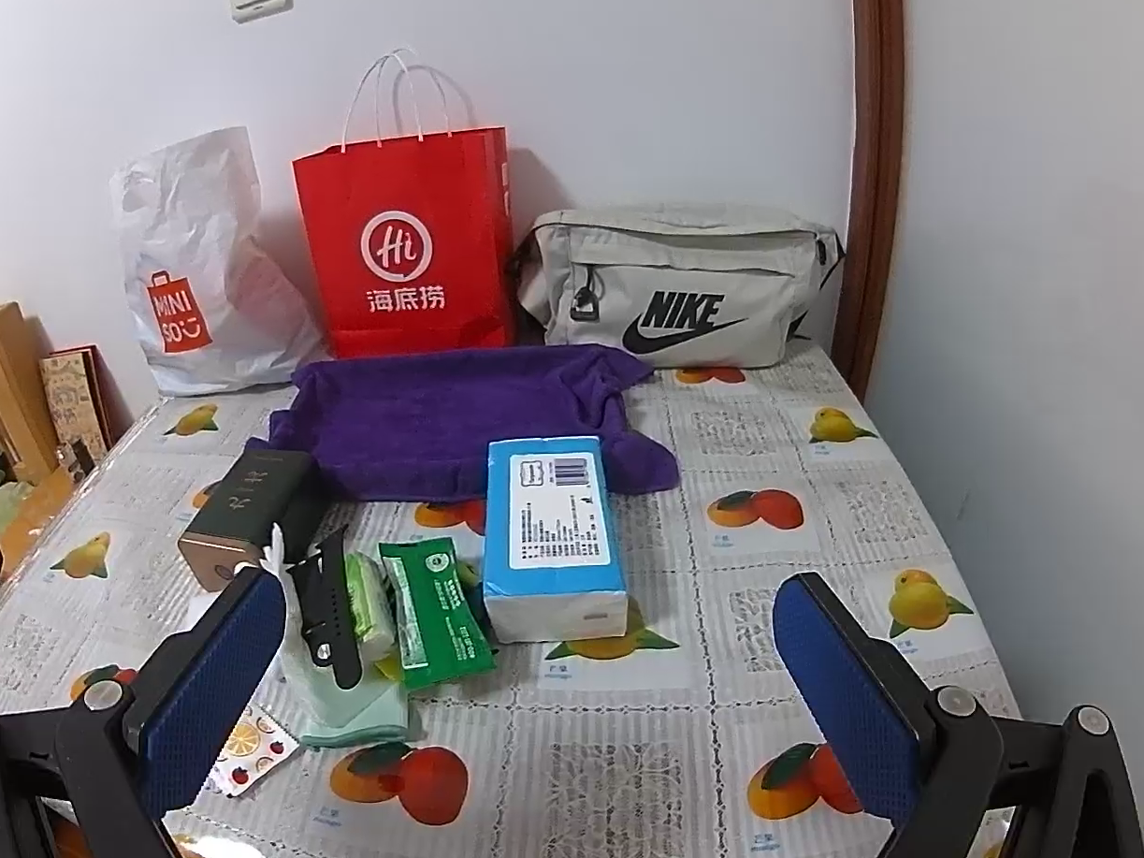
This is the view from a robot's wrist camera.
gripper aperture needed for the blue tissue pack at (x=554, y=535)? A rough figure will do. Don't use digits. Eighty-eight millimetres
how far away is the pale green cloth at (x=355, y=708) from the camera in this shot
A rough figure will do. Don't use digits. Three hundred nineteen millimetres
